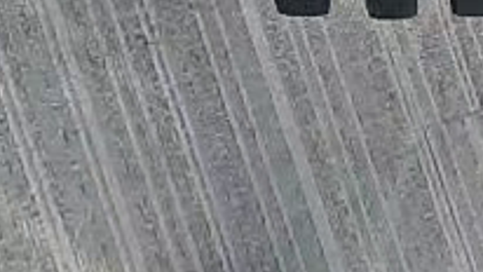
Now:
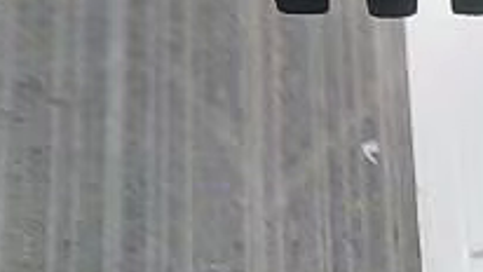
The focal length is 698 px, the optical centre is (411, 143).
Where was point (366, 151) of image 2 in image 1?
out of view
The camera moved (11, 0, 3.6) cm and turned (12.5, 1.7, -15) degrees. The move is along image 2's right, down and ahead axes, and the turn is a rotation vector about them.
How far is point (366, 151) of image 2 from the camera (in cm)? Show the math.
Same point in image 1: out of view, so can't triangulate
Depth by eye ≈ 69.0 cm
